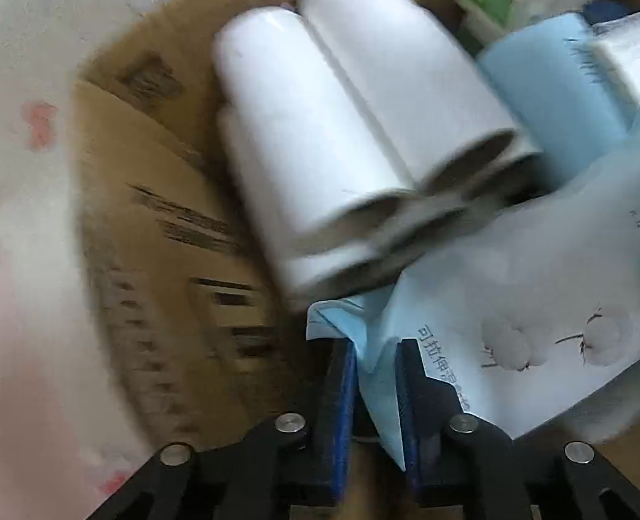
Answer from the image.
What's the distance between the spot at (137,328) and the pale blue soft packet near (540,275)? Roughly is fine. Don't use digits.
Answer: Twelve centimetres
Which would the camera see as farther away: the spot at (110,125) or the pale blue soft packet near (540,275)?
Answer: The spot at (110,125)
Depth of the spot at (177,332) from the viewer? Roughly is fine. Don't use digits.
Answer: Twelve centimetres
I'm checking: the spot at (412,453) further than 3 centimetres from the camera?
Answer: Yes
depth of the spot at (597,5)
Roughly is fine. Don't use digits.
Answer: Thirteen centimetres
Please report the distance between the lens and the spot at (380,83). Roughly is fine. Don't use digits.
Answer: Twelve centimetres
